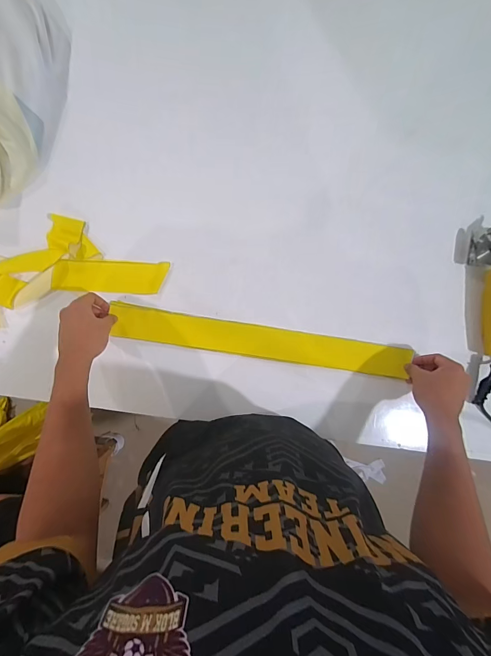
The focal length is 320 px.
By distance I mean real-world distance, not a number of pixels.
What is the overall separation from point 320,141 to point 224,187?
19.5 centimetres

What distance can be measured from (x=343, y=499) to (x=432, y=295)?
0.497 metres

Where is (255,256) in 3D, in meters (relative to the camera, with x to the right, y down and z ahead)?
(0.018, -0.138, 0.654)

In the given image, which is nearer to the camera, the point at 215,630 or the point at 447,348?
the point at 215,630

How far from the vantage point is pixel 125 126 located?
607mm

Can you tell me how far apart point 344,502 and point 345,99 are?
26.19 inches

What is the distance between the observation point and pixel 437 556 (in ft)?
1.450

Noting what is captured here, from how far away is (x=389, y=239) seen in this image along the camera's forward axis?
65.2 centimetres

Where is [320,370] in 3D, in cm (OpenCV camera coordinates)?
(14.8, 8.9, 64.4)

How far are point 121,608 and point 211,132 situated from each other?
2.256ft

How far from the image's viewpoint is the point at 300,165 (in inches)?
24.98

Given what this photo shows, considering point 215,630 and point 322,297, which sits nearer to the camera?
point 215,630

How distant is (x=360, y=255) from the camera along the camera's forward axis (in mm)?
660

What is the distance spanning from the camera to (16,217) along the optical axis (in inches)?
23.83

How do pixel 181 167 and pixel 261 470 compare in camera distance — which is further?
pixel 181 167

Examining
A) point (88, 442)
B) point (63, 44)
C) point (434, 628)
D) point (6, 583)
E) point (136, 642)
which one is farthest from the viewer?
point (63, 44)

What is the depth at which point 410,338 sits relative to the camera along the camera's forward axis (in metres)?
0.677

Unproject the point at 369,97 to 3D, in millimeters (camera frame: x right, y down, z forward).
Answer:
(221, -414, 629)

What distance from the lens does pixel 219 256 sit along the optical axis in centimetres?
64.4

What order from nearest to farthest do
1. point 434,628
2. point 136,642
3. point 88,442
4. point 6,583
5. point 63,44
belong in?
point 136,642 < point 434,628 < point 6,583 < point 88,442 < point 63,44

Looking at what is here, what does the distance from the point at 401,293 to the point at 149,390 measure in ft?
1.785

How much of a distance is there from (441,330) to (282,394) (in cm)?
35.0

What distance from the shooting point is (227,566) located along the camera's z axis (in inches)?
8.37
